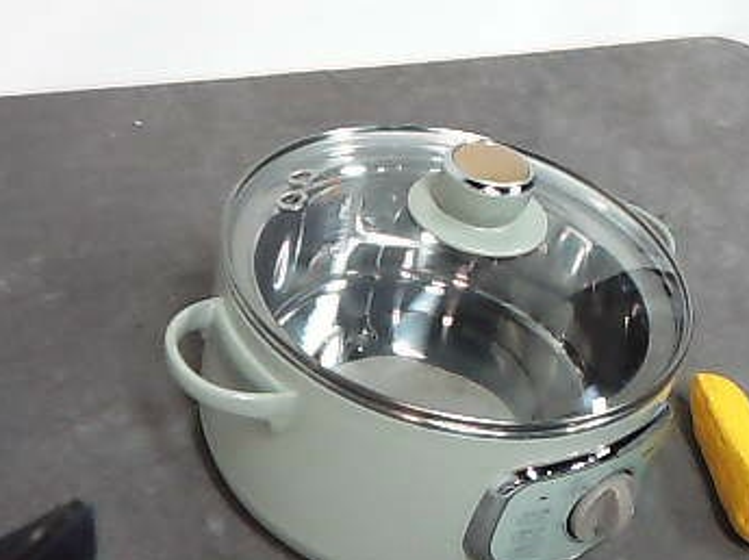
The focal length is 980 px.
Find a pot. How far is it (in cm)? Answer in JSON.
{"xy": [446, 328], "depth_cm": 59.2}
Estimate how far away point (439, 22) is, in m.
0.96
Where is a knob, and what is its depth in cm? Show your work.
Location: (600, 513)
Edges: (575, 538), (632, 482)
Size in the image = sqrt((632 - 575)^2 + (538 - 482)^2) = 80 px
Actual size: about 3.7 cm
Distance = focal length * actual size / size in the image = 980 * 3.7 / 80 = 45.3 cm
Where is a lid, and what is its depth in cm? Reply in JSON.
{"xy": [532, 317], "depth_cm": 58.6}
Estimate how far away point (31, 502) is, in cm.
49.9
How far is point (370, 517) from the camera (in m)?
0.44
